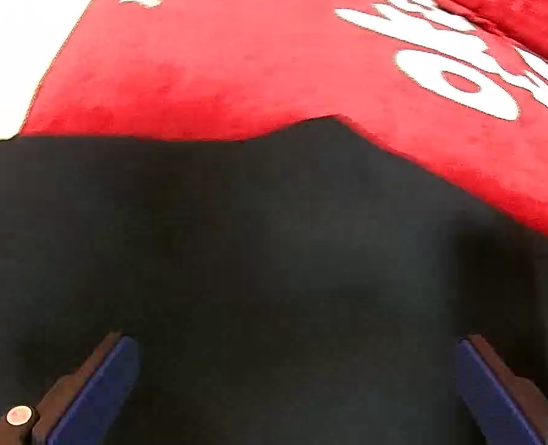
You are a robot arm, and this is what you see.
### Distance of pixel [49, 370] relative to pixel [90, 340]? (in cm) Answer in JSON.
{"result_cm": 2.1}

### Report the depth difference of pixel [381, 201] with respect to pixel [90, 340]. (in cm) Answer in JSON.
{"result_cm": 3.8}

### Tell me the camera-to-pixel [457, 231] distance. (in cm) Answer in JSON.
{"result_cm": 16.3}

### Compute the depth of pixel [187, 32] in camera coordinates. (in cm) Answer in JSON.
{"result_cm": 22.8}

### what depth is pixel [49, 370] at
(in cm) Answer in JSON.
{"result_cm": 11.2}

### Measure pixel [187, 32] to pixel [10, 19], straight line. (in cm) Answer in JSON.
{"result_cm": 15.9}

